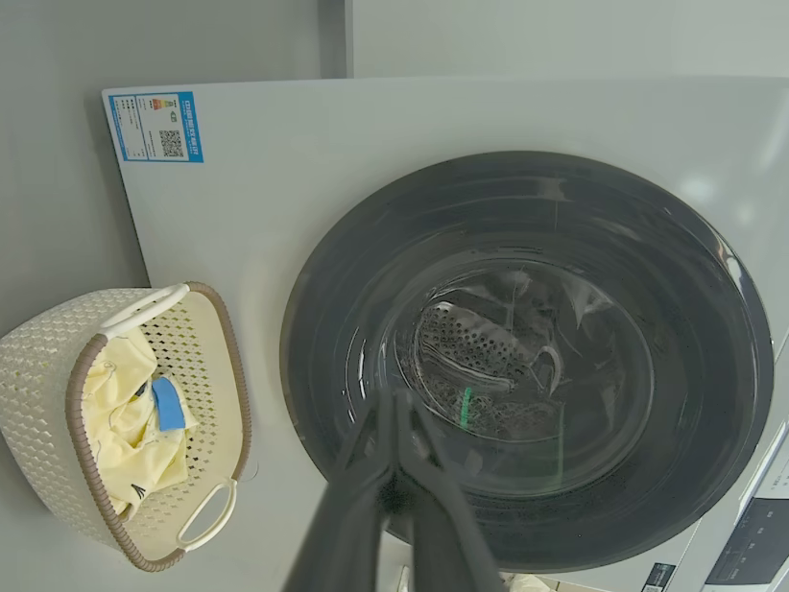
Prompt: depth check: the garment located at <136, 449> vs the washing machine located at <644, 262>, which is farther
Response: That's the garment.

